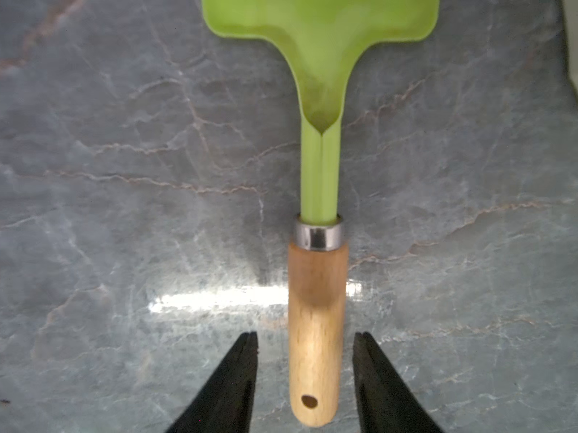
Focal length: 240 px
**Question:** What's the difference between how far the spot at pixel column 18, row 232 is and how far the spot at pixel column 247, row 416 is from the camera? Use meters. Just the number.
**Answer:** 0.021

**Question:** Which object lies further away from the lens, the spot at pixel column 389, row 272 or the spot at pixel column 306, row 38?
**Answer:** spot at pixel column 389, row 272

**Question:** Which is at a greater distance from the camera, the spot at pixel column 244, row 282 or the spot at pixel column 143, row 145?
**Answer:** spot at pixel column 244, row 282

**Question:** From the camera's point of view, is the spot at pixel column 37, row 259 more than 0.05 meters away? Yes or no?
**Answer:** Yes

